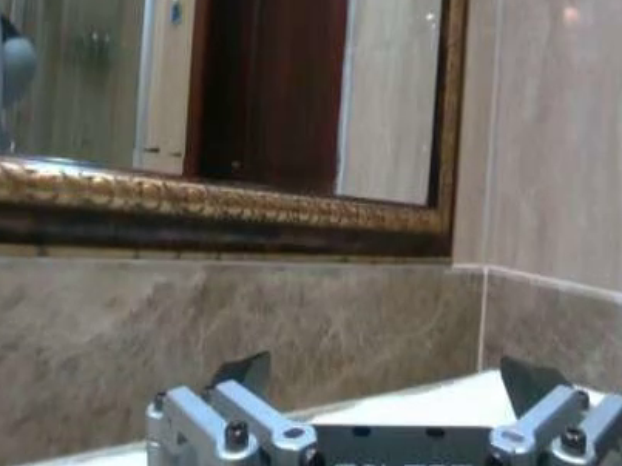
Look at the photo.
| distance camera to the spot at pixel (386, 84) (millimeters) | 855 |
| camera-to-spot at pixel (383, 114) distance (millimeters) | 857 |
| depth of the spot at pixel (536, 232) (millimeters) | 626 |
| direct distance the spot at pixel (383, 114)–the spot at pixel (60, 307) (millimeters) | 596 |
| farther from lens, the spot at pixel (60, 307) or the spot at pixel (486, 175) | spot at pixel (486, 175) |
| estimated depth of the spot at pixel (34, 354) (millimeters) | 373 |
